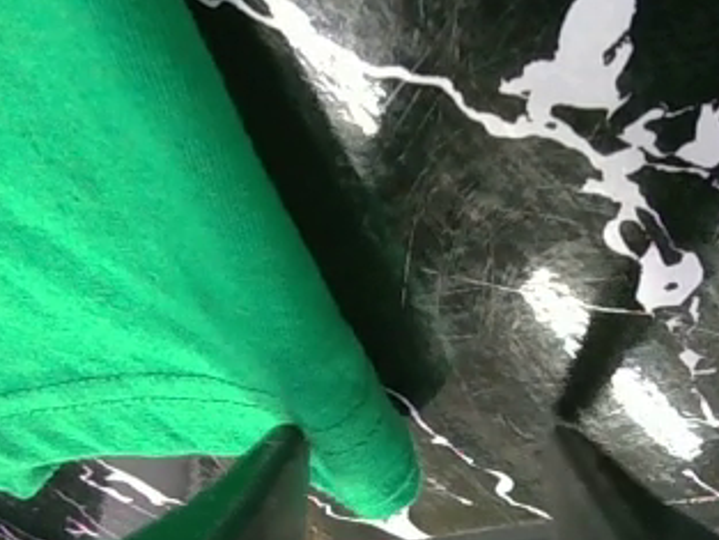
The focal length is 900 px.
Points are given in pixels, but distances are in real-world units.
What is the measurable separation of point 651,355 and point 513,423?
33 millimetres

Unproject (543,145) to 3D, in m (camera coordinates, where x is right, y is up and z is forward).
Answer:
(0.022, 0.015, 0.106)

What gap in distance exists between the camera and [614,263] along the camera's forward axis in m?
0.12

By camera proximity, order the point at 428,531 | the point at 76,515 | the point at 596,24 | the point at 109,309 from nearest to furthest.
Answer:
the point at 596,24 < the point at 109,309 < the point at 428,531 < the point at 76,515

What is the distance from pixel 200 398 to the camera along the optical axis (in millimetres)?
152

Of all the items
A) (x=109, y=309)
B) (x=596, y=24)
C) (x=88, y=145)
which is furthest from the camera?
(x=109, y=309)

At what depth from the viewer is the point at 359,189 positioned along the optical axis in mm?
122

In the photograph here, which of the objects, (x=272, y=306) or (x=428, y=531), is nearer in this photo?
(x=272, y=306)

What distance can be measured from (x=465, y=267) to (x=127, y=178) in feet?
0.15

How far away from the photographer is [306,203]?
0.13 metres

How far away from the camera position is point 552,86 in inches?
3.93

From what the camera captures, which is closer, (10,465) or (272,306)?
(272,306)

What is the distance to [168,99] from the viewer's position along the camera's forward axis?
4.12 inches

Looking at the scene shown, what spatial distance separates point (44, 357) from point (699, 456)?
0.371ft

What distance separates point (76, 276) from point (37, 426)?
0.06 meters

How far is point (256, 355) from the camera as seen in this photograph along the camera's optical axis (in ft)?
0.44

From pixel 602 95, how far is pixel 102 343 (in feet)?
0.30

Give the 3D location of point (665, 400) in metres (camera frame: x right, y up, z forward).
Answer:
(0.047, -0.020, 0.135)

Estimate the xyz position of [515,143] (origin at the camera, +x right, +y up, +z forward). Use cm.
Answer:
(1.9, 1.5, 10.8)

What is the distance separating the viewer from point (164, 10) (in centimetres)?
10.1

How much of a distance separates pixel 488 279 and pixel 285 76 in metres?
0.04

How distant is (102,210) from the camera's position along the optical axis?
122 mm

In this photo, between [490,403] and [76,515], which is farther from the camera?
[76,515]
